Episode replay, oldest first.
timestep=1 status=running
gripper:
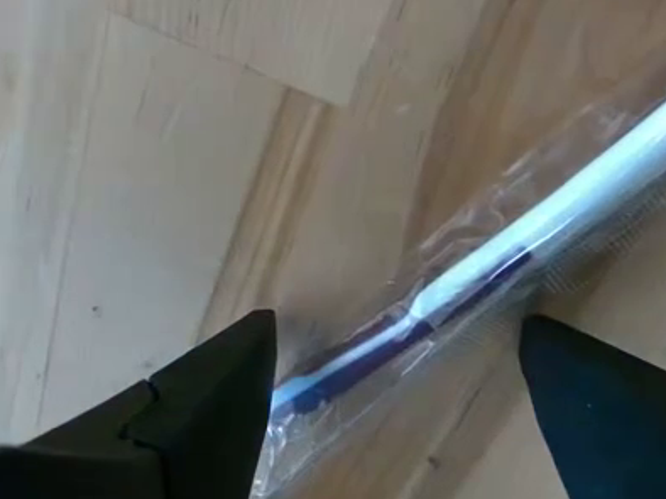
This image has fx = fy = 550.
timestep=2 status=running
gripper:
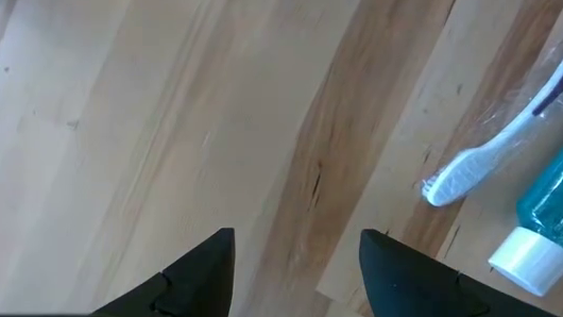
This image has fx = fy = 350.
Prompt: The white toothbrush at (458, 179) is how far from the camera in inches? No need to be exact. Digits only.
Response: 6

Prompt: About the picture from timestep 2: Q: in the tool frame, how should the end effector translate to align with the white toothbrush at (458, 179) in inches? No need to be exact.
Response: right 3, up 0

